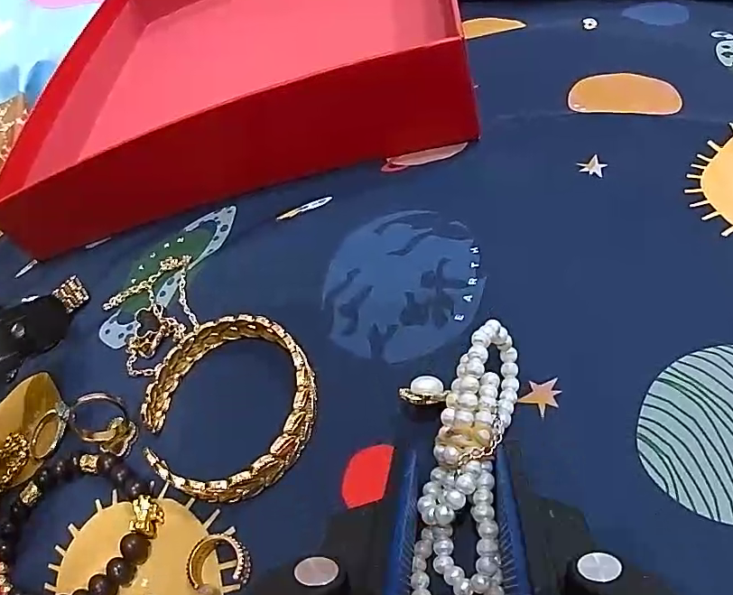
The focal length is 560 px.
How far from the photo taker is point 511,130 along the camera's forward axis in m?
0.210

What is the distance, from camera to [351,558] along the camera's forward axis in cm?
7.8

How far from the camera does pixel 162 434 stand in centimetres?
16.1

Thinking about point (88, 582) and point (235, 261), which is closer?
point (88, 582)

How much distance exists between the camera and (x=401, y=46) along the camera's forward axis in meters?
0.263

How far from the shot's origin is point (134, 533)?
0.445 feet

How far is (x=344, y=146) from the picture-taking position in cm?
21.3

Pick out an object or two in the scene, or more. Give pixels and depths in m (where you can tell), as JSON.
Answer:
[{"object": "dark bead bracelet", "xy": [85, 551]}, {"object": "empty red tray", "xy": [238, 153], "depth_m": 0.214}, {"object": "gold bangle", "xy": [238, 406]}, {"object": "thin gold chain", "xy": [157, 307]}, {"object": "white pearl bracelet", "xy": [491, 352]}]

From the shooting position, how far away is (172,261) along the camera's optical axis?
0.216 m

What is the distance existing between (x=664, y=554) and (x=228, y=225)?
0.189 metres

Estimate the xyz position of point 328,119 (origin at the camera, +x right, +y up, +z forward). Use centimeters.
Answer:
(-1.6, 6.6, 20.1)

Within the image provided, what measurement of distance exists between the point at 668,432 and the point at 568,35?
0.751 feet

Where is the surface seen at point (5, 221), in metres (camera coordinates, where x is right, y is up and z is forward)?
(-0.183, 0.039, 0.237)

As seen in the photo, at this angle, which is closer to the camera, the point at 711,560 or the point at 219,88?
the point at 711,560

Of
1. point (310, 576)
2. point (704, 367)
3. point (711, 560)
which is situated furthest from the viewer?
point (704, 367)

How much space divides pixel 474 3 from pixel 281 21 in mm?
122

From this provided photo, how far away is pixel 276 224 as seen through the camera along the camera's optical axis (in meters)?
0.207
